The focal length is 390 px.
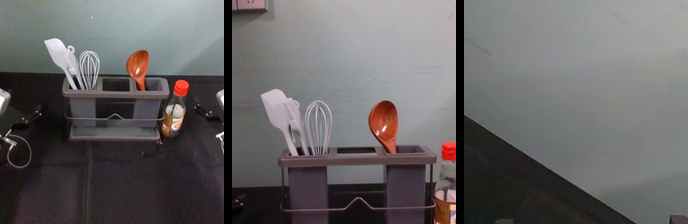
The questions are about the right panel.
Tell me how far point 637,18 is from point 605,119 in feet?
0.62

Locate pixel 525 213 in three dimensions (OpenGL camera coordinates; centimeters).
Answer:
(-5.2, -10.3, -39.6)

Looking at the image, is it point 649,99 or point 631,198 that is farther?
point 631,198

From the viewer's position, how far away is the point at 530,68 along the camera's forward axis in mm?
684

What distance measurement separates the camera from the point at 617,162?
2.360 feet

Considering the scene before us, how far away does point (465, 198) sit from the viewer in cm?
37.7

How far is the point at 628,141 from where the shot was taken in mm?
699

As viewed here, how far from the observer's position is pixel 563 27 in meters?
0.65

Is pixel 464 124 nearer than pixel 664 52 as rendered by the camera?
Yes

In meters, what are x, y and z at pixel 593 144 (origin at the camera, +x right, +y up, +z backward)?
(0.032, -0.058, -0.714)

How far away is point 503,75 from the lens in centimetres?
69.9

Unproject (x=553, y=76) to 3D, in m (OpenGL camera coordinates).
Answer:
(-0.040, 0.063, -0.682)

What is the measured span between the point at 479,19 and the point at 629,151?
0.36 metres

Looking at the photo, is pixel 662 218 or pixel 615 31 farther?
pixel 662 218

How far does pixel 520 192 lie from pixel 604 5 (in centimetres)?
34.9

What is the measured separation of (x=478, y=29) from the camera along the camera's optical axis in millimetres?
675

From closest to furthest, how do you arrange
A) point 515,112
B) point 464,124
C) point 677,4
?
point 464,124 < point 677,4 < point 515,112

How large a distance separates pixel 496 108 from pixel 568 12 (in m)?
0.23

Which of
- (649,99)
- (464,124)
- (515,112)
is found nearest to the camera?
(464,124)

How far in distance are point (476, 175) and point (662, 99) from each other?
0.37 meters

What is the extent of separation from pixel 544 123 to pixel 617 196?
0.648ft

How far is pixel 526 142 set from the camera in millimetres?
740

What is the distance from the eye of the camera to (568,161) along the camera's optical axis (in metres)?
0.74
